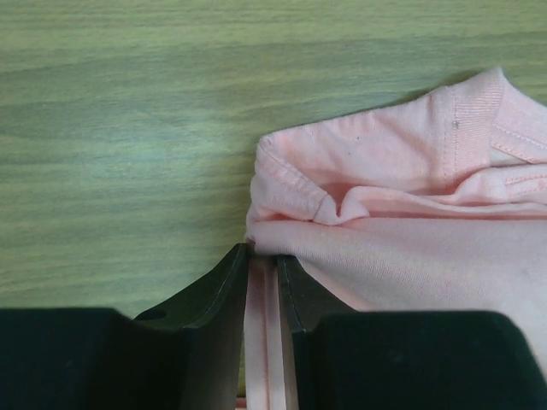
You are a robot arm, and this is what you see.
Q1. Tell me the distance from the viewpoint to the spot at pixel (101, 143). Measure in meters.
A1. 0.144 meters, roughly.

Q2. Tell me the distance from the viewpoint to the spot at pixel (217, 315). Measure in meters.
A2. 0.073 meters, roughly.

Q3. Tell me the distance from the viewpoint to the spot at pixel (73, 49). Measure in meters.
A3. 0.135 meters, roughly.

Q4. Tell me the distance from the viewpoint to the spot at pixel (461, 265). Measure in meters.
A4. 0.158 meters, roughly.

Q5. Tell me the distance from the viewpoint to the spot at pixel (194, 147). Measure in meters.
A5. 0.147 meters, roughly.

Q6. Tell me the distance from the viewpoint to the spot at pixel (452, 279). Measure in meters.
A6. 0.158 meters, roughly.

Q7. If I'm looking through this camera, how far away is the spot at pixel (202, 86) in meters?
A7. 0.142 meters.

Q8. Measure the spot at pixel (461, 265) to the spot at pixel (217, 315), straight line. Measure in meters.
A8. ~0.131 meters

